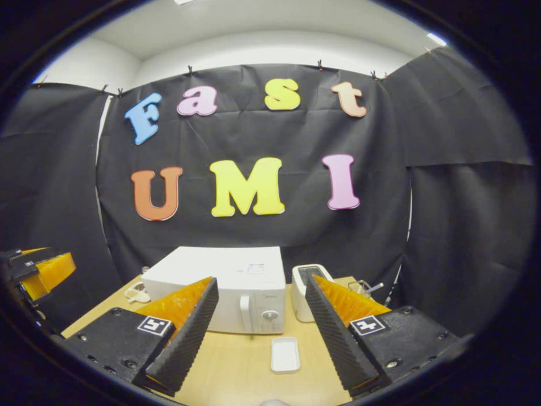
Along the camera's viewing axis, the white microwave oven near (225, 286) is 40.1 centimetres out.
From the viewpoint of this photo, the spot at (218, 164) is 86.9 centimetres away.
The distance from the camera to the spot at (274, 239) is 89.8 centimetres.
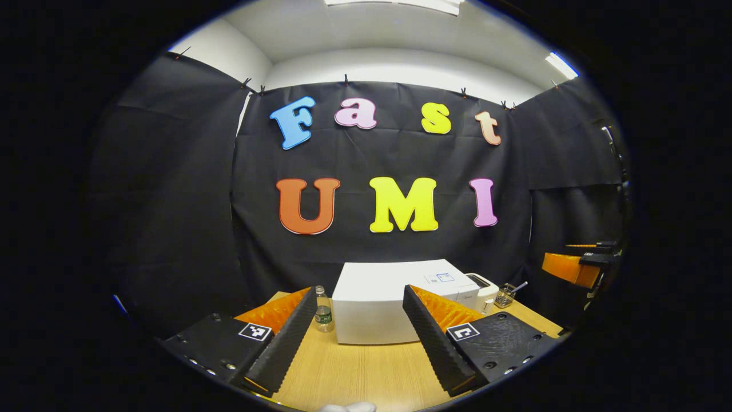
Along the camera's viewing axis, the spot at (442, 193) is 84.3 centimetres out.
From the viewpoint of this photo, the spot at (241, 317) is 7.3 centimetres away.
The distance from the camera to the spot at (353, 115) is 81.9 centimetres.
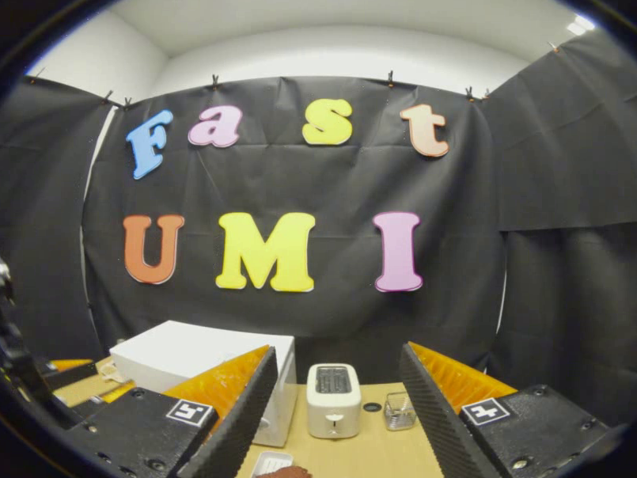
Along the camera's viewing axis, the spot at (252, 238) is 89.9 centimetres out.
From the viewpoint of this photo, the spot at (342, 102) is 91.0 centimetres away.
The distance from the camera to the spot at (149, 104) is 90.8 centimetres.
